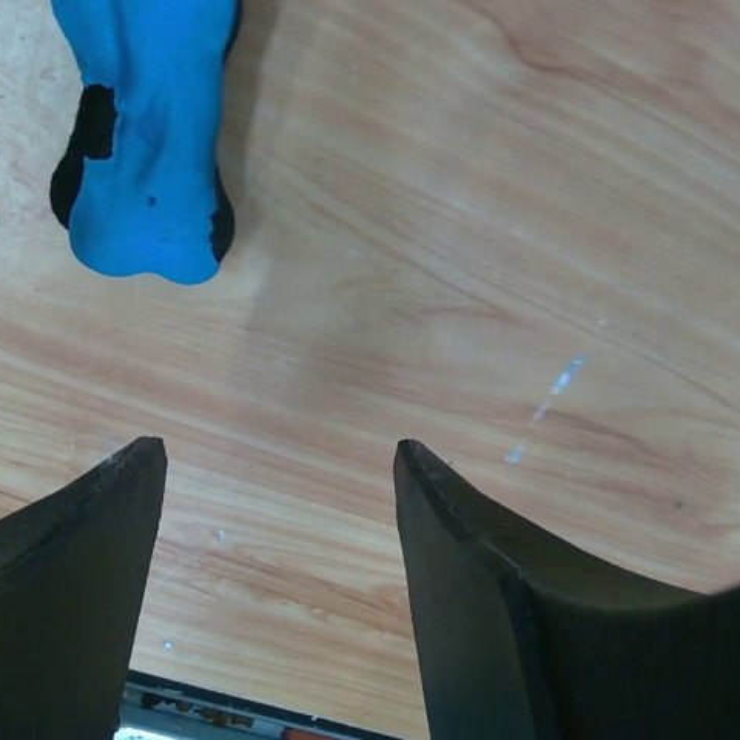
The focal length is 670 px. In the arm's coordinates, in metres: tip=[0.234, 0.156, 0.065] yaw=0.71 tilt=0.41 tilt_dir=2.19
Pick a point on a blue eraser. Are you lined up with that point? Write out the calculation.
Blue eraser: pixel (136, 193)
Spot straight below the gripper: (278, 355)
Offset right in the picture ≈ -0.032 m
Offset up in the picture ≈ 0.052 m
Picture right, in the arm's axes = (cos(yaw), sin(yaw)) = (cos(0.71), sin(0.71)) = (0.758, 0.652)
Picture up, in the arm's axes = (-sin(yaw), cos(yaw)) = (-0.652, 0.758)
Move = offset right × picture right + offset up × picture up = -0.032 × (0.758, 0.652) + 0.052 × (-0.652, 0.758) = (-0.058, 0.019) m
Target = tip + move = (0.234, 0.156) + (-0.058, 0.019) = (0.176, 0.175) m
Length of the move = √((-0.058)² + 0.019²) = 0.061 m
Lined up (within 0.02 m)? 0.061 ≥ 0.02, so no
